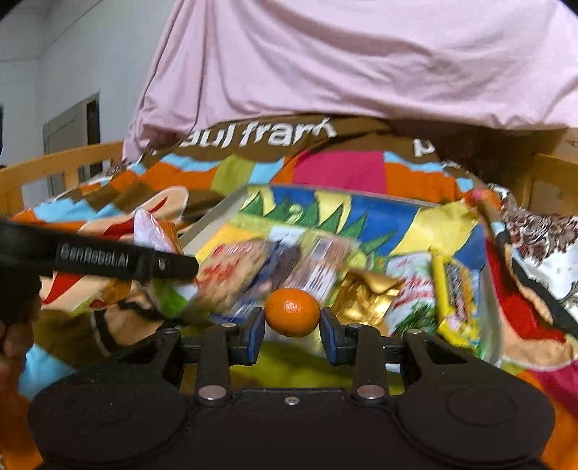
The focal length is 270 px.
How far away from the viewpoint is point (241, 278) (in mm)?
245

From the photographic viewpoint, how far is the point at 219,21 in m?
0.63

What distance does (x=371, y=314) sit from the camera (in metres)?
0.20

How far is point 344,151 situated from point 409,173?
0.11 m

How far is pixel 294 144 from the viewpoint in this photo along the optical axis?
17.46 inches

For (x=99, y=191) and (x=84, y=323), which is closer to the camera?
(x=84, y=323)

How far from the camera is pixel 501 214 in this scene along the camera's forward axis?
294 mm

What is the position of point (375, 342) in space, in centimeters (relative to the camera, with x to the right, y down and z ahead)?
(2.7, 3.1, 8.3)

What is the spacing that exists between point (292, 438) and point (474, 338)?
18.9cm

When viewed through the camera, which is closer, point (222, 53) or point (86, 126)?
point (222, 53)

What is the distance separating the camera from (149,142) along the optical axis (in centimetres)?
67.7

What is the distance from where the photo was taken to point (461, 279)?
207mm

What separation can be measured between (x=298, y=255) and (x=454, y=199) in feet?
0.88

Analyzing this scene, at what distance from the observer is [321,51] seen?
499 mm

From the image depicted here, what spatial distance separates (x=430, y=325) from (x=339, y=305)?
0.07m

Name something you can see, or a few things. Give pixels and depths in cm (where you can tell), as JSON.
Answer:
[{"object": "grey door", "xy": [72, 123]}, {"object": "yellow bar", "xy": [456, 300], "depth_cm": 18.4}, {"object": "wooden bed rail", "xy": [54, 163]}, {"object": "shallow tray", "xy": [211, 225], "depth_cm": 35.7}, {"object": "small orange", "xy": [293, 311], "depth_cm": 12.9}]

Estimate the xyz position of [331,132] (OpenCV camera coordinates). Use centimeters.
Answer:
(6.6, -19.9, 43.1)

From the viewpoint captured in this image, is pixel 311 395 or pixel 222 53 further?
pixel 222 53
